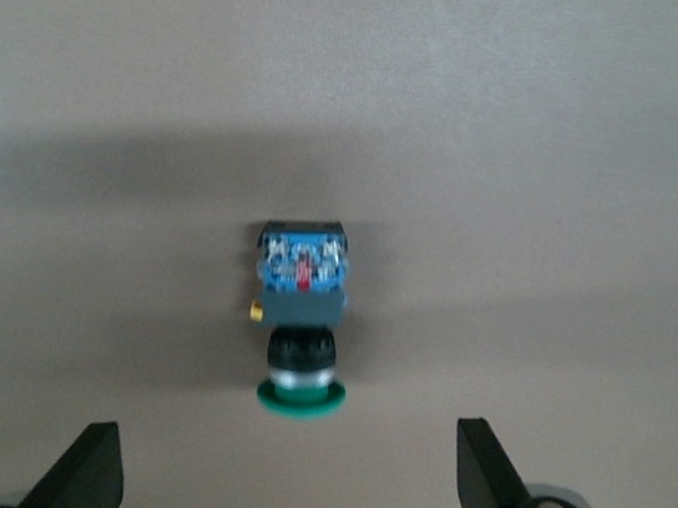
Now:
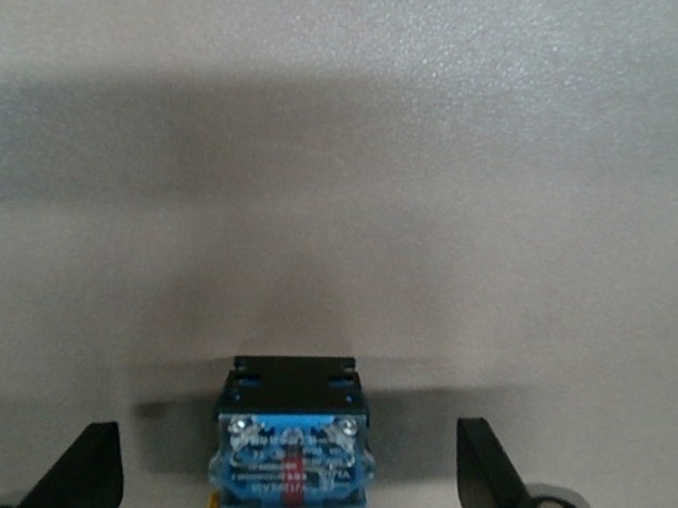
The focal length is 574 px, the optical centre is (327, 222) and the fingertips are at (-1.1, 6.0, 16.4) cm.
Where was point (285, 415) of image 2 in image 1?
[299, 234]
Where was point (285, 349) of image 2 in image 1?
[297, 214]
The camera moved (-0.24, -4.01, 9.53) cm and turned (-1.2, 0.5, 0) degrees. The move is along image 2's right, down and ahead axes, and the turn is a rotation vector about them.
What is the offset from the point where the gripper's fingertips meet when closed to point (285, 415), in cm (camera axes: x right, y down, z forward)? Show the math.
Same point in image 1: (299, 234)
Lens distortion: small
Without the rotation = (299, 234) rotated by (1.2, -0.5, 0) degrees = (294, 222)
Shift in y = 222 − 415 = -193 px
Pixels from centre = 222 − 222 = 0 px
Depth = (focal length × move down − pixels from centre × move ahead) / shift = (574 × (-4.01) − 0 × 9.53) / (-193) = (-2301.74 − 0) / (-193) = -2301.74 / (-193) = 11.9 cm
Right of the camera = (x − centre x) × depth / focal length = (285 − 327) × 11.9 / 574 = -0.9 cm
Down from the camera = (y − centre y) × depth / focal length = (415 − 222) × 11.9 / 574 = 4.0 cm
Offset = (right, down, depth) − fingertips = (-0.9, 4.0, 11.9) − (-1.1, 6.0, 16.4) = (0.2, -2.0, -4.5) cm
Between the fingers? no
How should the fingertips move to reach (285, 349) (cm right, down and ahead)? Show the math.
Same point in image 1: (297, 214)
Lens distortion: small
Without the rotation = (297, 214) rotated by (1.2, -0.5, 0) degrees = (292, 202)
Shift in y = 202 − 349 = -147 px
Pixels from centre = 202 − 222 = -20 px
Depth = (focal length × move down − pixels from centre × move ahead) / shift = (574 × (-4.01) − (-20) × 9.53) / (-147) = (-2301.74 − (-190.6)) / (-147) = -2111.14 / (-147) = 14.4 cm
Right of the camera = (x − centre x) × depth / focal length = (285 − 327) × 14.4 / 574 = -1.1 cm
Down from the camera = (y − centre y) × depth / focal length = (349 − 222) × 14.4 / 574 = 3.2 cm
Offset = (right, down, depth) − fingertips = (-1.1, 3.2, 14.4) − (-1.1, 6.0, 16.4) = (0.0, -2.8, -2.0) cm
Between the fingers? no
